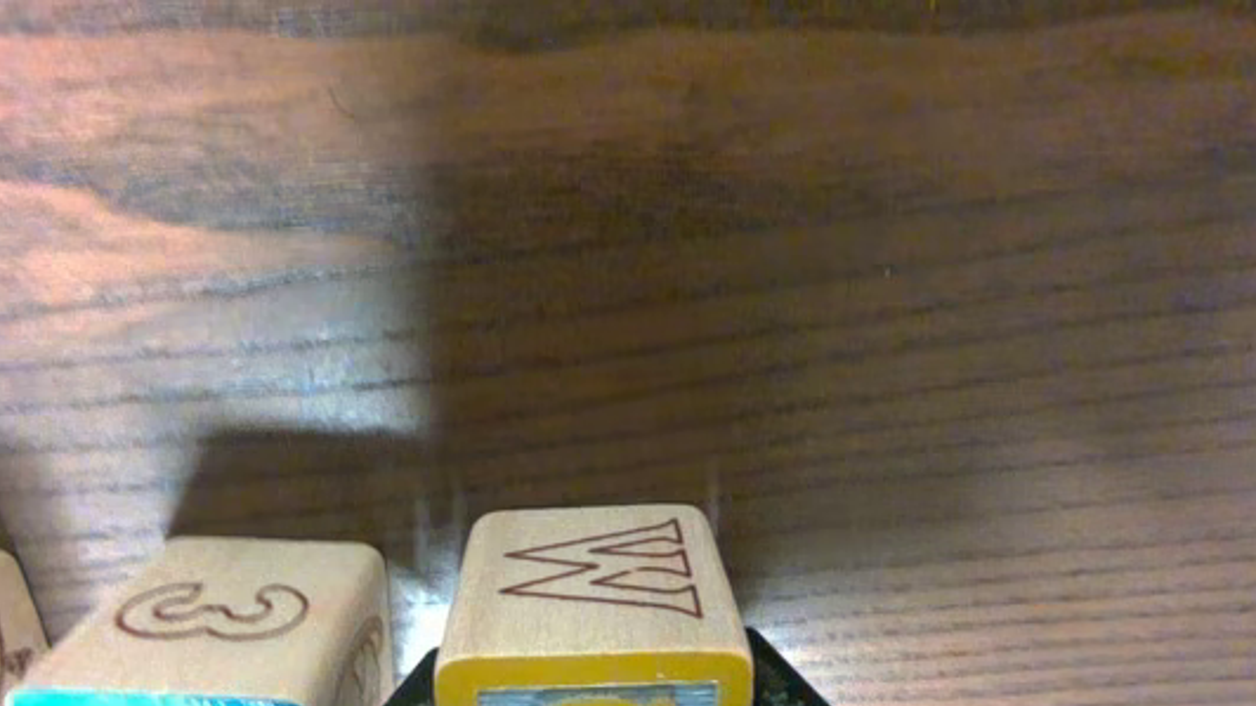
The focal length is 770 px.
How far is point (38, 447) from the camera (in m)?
0.097
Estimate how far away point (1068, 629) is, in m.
0.104
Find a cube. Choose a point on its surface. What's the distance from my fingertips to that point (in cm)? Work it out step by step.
Where the fingertips would meet: pixel (571, 702), depth ≈ 9.5 cm
Cube: pixel (593, 674), depth ≈ 7.3 cm
Ahead = object depth − fingertip depth = 7.3 − 9.5 = -2.2 cm
Right of the fingertips ≈ 0.2 cm
Down from the fingertips ≈ -1.1 cm
Total distance = √(ahead² + right² + down²) = √((-2.2)² + 0.2² + (-1.1)²) = 2.5 cm
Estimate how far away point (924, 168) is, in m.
0.085
